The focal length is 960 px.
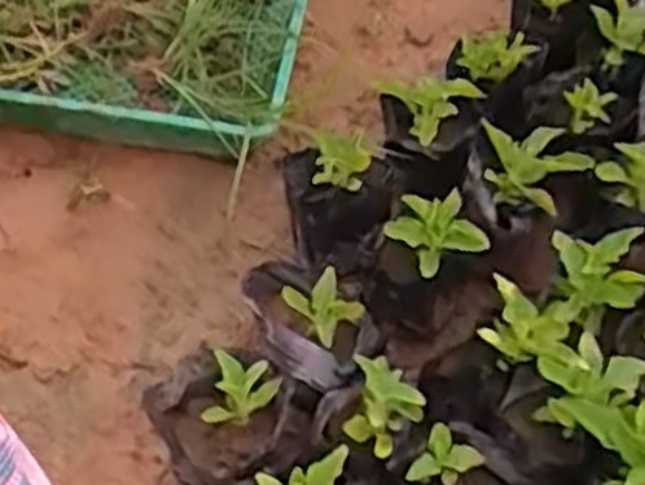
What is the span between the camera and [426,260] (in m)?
0.607

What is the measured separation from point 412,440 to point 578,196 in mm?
216

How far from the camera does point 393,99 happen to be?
0.699 metres

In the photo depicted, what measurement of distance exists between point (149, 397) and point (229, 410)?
47 millimetres

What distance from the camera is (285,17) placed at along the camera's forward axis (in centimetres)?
83.4

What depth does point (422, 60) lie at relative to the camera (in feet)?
2.698

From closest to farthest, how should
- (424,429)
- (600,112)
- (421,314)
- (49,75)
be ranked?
(424,429), (421,314), (600,112), (49,75)

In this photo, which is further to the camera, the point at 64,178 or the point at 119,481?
the point at 64,178

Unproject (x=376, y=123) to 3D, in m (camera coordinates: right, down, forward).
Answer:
(0.045, -0.099, 0.809)

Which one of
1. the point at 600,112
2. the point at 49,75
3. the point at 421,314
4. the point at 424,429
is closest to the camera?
the point at 424,429

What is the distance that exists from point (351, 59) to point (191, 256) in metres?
0.253

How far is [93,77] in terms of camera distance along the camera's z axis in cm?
79.4

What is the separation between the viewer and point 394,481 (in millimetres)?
534

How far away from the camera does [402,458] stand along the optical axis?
0.532 meters

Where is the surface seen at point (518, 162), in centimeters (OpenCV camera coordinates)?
(13.1, -5.4, 65.6)

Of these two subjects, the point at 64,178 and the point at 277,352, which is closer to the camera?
the point at 277,352

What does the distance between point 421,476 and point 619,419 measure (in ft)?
0.351

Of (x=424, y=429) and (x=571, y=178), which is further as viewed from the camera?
(x=571, y=178)

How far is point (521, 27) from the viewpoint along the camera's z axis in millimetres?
781

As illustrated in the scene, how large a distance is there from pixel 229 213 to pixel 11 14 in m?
0.273

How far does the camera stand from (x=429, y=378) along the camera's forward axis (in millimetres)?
553

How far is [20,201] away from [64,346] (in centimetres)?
13.2

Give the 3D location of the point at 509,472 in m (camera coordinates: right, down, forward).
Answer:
(0.101, 0.125, 0.541)
